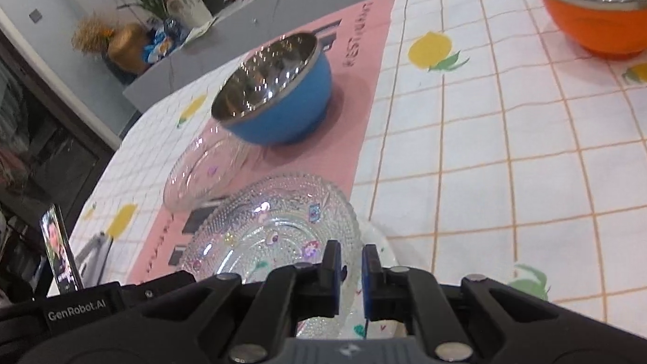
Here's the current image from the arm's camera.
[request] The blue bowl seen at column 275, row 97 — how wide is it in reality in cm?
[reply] 10.6
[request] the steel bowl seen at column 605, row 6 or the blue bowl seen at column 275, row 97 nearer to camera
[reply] steel bowl
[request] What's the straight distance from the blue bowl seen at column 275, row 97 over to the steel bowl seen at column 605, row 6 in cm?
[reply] 25.2
